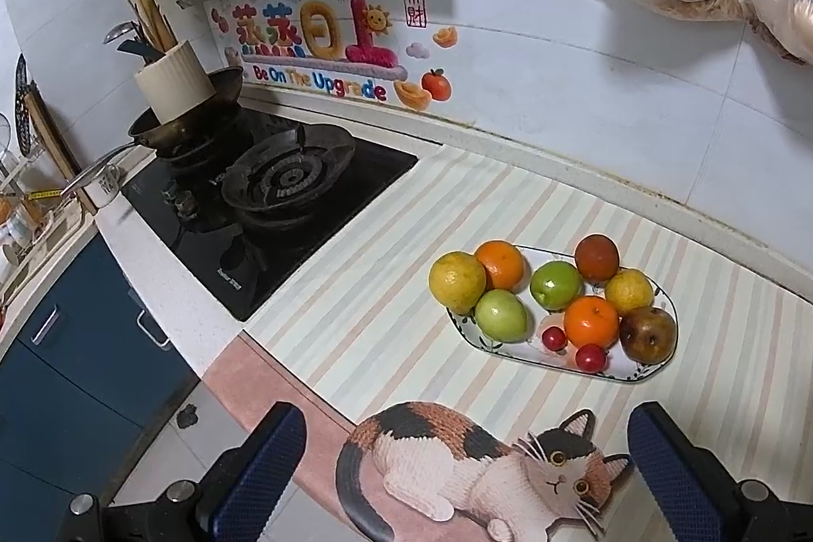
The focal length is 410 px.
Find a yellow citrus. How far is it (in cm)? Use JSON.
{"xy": [456, 279], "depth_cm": 42.3}
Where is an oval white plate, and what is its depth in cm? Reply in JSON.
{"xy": [649, 370], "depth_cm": 40.4}
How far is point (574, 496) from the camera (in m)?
0.36
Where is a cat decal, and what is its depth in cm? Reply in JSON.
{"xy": [481, 466], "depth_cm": 38.1}
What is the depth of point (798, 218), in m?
0.42
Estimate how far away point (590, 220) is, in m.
0.58
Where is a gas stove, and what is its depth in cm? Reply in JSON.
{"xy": [262, 195], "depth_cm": 62.2}
